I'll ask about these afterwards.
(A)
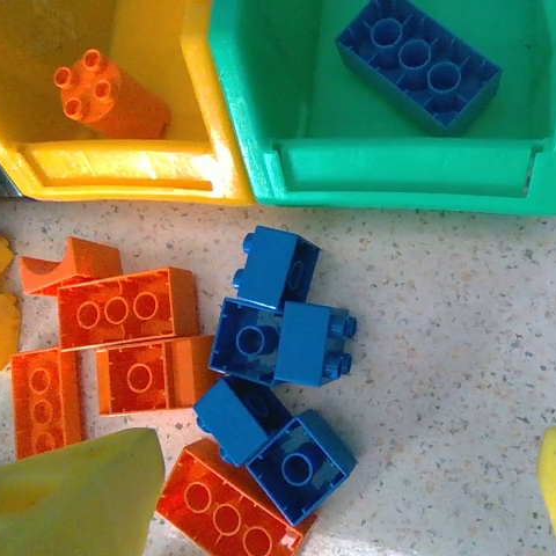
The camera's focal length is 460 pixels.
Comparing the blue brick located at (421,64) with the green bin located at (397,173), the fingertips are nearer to the green bin.
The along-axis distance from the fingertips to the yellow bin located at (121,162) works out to 12.7 centimeters.
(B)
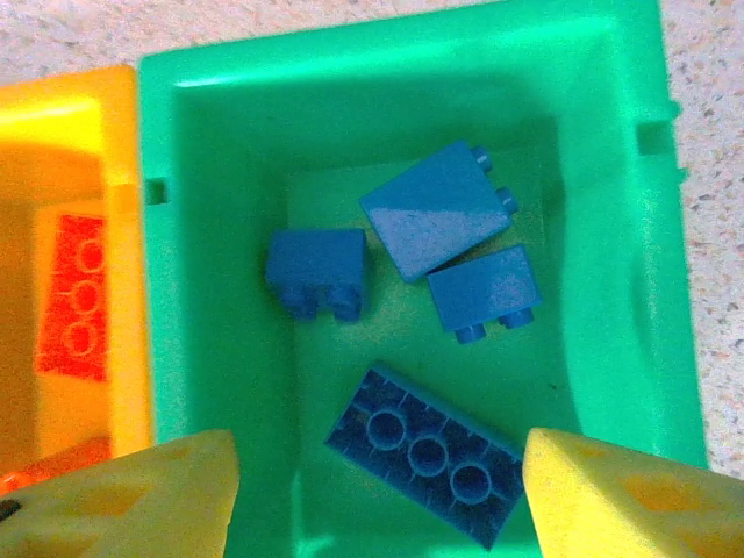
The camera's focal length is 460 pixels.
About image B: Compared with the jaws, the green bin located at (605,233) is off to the right.
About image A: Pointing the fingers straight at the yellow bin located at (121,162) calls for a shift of 9.7 centimeters left and 3.3 centimeters up.
